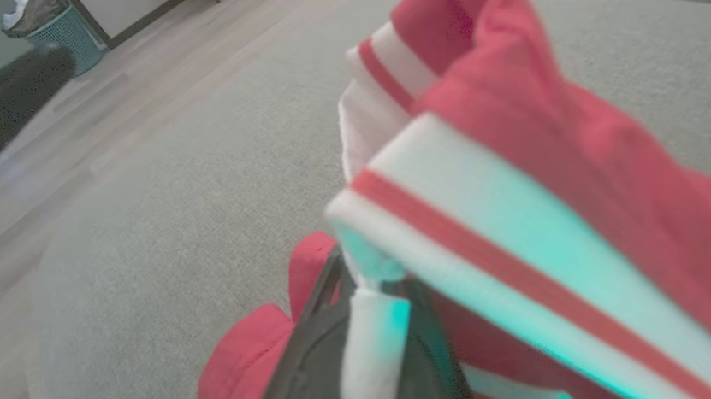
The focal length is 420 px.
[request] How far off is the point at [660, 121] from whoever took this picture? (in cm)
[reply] 20.0
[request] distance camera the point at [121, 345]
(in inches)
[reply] 10.0
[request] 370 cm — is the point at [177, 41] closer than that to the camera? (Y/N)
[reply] Y.
